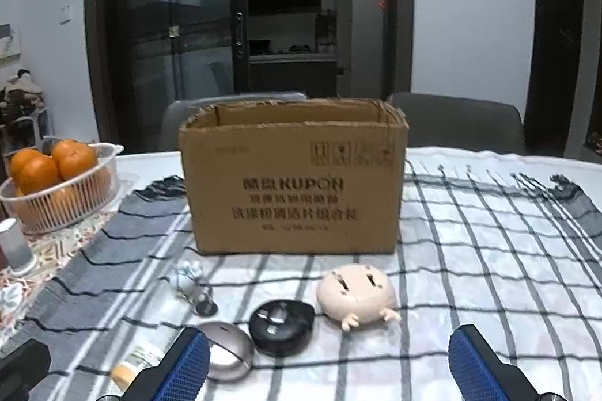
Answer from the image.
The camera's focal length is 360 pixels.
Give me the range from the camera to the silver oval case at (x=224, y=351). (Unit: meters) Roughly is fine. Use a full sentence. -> The image puts the silver oval case at (x=224, y=351) at a depth of 0.25 m.
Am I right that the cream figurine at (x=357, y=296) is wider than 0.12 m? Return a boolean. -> false
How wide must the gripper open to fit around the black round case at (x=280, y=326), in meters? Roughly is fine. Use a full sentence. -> In reality, the black round case at (x=280, y=326) is 0.05 m wide.
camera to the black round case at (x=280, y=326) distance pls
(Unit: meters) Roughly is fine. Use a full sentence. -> The range from the camera to the black round case at (x=280, y=326) is 0.28 m.
